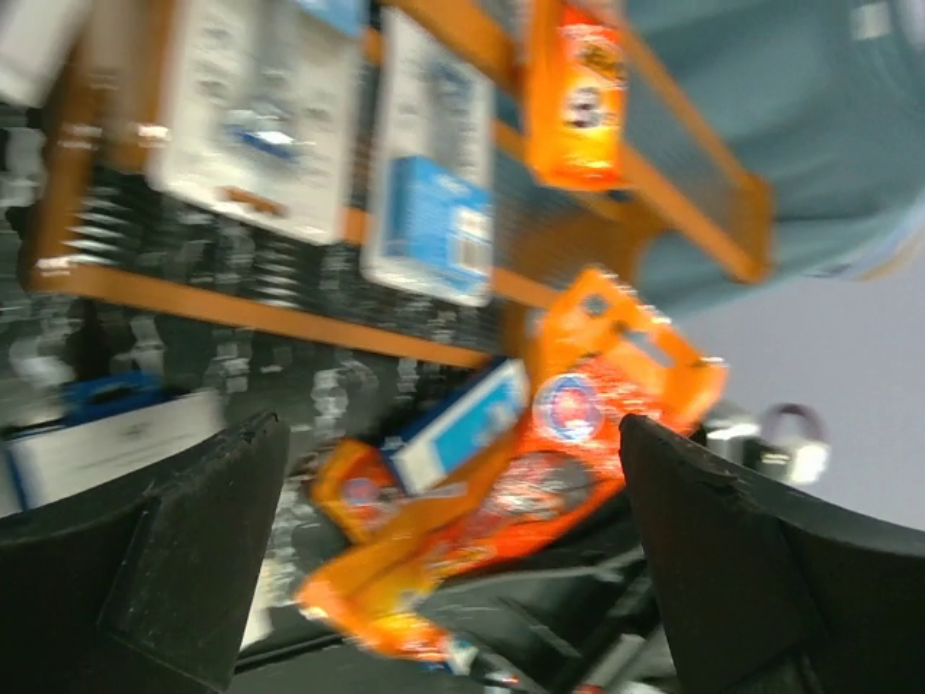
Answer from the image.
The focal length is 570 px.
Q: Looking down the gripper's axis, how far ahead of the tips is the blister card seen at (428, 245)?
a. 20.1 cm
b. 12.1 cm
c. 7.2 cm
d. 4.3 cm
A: a. 20.1 cm
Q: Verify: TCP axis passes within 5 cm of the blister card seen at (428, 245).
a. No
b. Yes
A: a. No
